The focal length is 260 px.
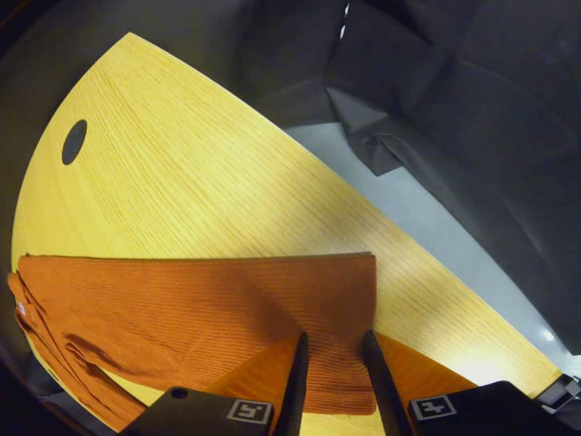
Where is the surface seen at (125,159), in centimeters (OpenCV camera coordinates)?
(-12.3, -4.7, 15.6)

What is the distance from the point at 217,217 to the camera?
0.135 m

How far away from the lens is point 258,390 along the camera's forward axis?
3.02 inches

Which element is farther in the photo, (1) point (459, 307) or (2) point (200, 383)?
(2) point (200, 383)

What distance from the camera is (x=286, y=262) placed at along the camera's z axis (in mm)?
124

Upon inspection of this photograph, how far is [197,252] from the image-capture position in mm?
138

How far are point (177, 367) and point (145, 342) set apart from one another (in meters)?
0.030

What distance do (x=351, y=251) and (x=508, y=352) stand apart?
12.9 centimetres

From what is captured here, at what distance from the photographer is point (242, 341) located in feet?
0.408

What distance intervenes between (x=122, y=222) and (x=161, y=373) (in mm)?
122

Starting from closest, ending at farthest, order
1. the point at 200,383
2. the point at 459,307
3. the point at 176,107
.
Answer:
the point at 459,307 → the point at 200,383 → the point at 176,107

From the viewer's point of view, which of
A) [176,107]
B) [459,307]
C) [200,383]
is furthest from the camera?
[176,107]

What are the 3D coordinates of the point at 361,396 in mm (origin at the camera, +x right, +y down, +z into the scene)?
(34, 114, 108)

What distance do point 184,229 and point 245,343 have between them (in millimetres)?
79

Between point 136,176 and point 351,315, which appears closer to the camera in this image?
point 351,315

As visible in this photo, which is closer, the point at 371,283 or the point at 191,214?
the point at 371,283

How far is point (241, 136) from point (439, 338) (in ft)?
0.537

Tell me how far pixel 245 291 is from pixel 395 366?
8.3 centimetres

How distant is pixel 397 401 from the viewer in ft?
0.202

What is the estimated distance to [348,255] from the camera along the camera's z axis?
0.118 metres

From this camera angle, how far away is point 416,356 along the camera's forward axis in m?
0.089

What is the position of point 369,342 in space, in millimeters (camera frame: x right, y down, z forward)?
(35, 67, 105)

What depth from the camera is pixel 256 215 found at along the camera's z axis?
5.11 inches
